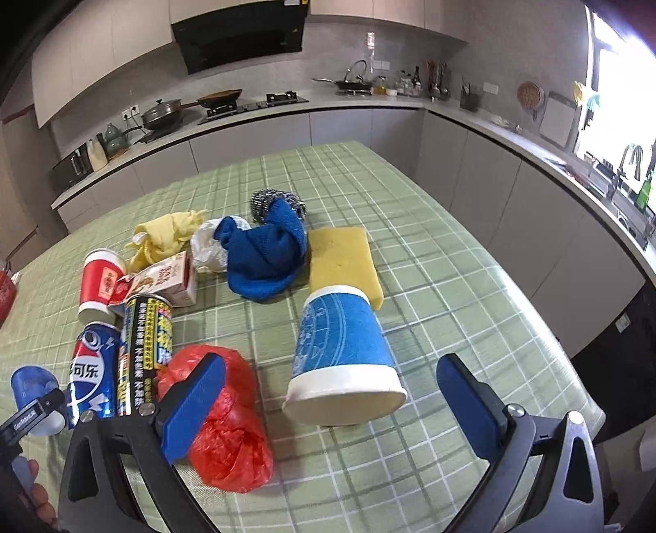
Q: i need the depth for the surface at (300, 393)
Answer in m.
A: ~0.124 m
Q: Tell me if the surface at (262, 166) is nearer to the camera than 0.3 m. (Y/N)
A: N
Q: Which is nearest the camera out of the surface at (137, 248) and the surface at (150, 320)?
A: the surface at (150, 320)
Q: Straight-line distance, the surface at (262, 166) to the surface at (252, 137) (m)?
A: ~1.137 m
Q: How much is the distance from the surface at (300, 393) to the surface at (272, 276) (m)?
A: ~0.147 m
